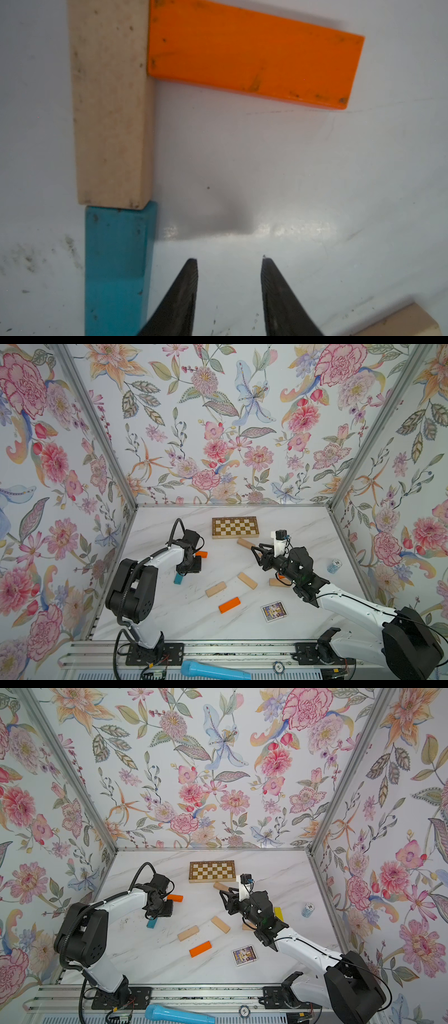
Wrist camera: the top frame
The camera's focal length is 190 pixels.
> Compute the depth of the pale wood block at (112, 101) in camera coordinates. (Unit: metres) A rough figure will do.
0.08
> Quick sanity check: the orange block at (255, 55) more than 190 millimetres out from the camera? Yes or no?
no
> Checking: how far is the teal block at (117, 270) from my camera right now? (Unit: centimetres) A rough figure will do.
10
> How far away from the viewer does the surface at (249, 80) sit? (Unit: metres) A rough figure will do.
0.08
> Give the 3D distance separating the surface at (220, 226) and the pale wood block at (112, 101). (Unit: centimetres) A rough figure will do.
8
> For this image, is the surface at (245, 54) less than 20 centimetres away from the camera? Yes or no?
yes
